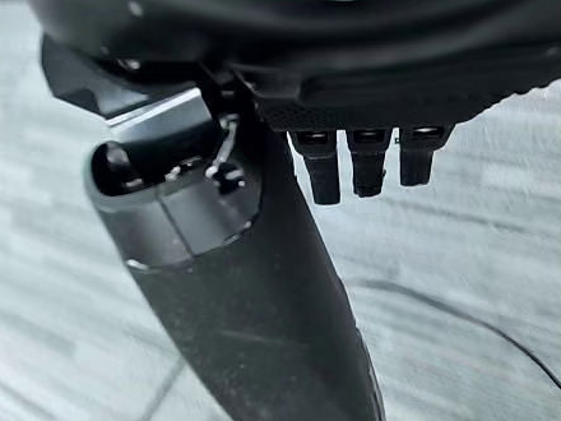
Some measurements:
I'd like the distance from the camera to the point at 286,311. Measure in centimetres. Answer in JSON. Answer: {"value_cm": 6.9}
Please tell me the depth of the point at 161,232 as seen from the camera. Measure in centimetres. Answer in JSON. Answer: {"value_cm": 5.9}
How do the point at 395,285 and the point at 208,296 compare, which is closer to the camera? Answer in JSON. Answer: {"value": "point at 208,296"}
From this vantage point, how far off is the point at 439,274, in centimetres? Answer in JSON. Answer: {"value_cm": 65.9}
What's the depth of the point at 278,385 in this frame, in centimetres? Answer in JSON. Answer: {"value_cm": 7.6}
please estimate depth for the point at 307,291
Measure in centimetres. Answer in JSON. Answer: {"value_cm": 7.1}
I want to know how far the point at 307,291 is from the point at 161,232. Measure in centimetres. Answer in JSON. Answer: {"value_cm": 2.8}
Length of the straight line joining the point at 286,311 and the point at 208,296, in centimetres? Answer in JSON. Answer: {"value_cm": 1.4}
